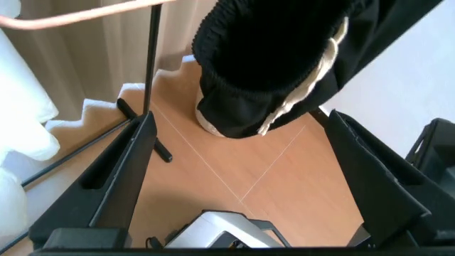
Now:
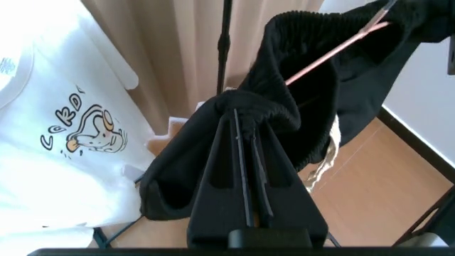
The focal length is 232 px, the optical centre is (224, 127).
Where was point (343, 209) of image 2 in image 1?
[282, 199]
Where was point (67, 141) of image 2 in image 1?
out of view
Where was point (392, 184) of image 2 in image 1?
[322, 172]
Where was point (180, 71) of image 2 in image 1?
[98, 34]
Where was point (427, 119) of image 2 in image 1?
[348, 111]
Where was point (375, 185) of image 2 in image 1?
[308, 174]
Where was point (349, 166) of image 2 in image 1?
[285, 157]
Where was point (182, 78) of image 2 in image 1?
[101, 46]
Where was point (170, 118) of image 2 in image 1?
[85, 101]
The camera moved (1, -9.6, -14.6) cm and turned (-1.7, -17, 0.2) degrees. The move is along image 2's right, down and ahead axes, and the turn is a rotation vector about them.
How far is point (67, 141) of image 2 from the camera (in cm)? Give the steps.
Same point in image 1: out of view, so can't triangulate
Depth by eye ~ 49.7 cm
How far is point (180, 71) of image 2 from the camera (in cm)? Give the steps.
Same point in image 1: (98, 34)
Lens distortion: small
Without the rotation = (98, 34) rotated by (1.7, 17, -0.2) degrees = (176, 36)
Parallax in y = 36 - 71 = -35 px
Pixels from centre = 36 - 127 = -91 px
Depth = (focal length * move down - pixels from centre * move ahead) / parallax = (232 * (-9.6) - (-91) * (-14.6)) / (-35) = (-2227.2 - 1328.6) / (-35) = -3555.8 / (-35) = 101.6 cm
